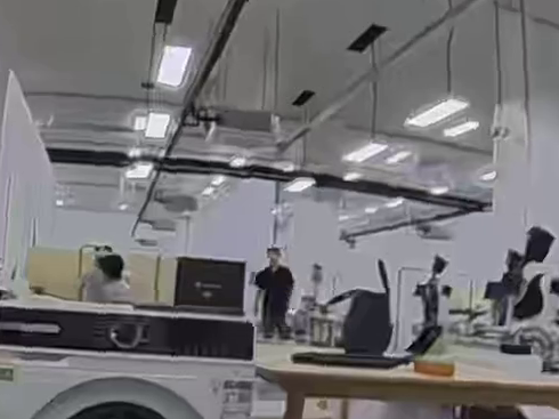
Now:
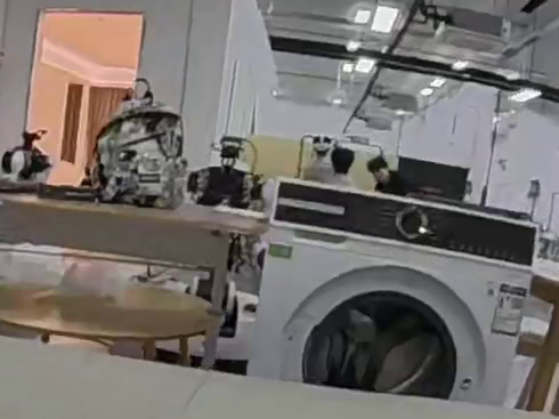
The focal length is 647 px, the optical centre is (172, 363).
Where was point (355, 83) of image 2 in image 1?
[137, 189]
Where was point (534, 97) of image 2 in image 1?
[310, 186]
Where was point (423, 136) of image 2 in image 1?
[208, 233]
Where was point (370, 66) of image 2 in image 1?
[148, 171]
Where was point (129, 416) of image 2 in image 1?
out of view
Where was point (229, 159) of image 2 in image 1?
out of view
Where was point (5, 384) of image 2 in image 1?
out of view
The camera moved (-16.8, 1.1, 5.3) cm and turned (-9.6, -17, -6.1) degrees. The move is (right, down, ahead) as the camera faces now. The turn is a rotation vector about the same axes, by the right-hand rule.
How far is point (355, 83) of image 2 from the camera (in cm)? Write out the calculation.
Match in image 1: (137, 189)
Lens distortion: too large to triangulate
Depth ≈ 771.4 cm
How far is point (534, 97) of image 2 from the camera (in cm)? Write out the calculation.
Match in image 1: (310, 186)
Lens distortion: too large to triangulate
Depth ≈ 699.0 cm
